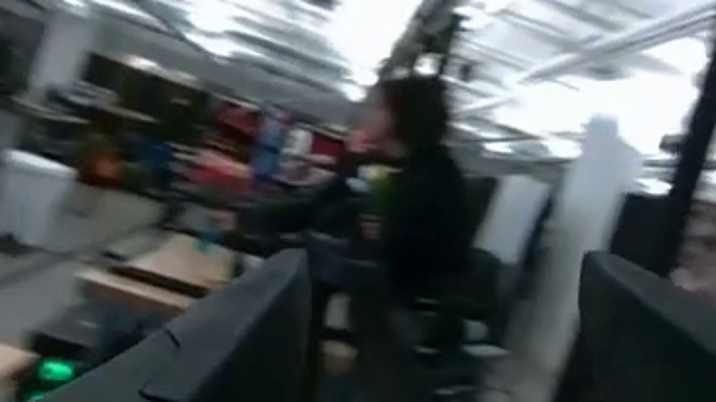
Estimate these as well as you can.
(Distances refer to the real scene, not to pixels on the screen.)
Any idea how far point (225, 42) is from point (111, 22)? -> 92.7 centimeters
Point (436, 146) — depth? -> 193.4 centimeters
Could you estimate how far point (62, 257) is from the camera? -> 438.7 centimeters
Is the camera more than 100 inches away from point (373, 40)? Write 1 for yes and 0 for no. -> 1
